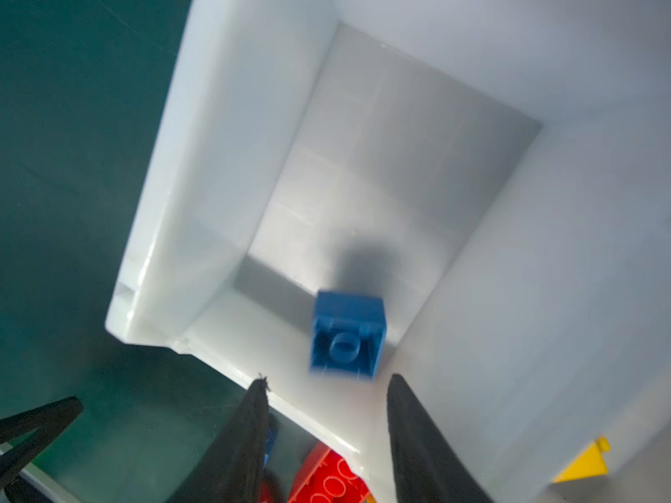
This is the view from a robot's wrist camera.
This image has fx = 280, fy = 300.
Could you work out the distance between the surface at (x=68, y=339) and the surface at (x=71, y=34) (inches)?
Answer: About 7.8 in
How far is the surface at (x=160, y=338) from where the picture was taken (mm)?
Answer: About 116 mm
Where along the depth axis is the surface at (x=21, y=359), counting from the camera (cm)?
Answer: About 22.7 cm
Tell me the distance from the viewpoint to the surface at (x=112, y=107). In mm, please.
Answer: About 157 mm
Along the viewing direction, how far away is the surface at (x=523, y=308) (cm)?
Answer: About 9.7 cm
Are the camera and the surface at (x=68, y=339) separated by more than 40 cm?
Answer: Nope
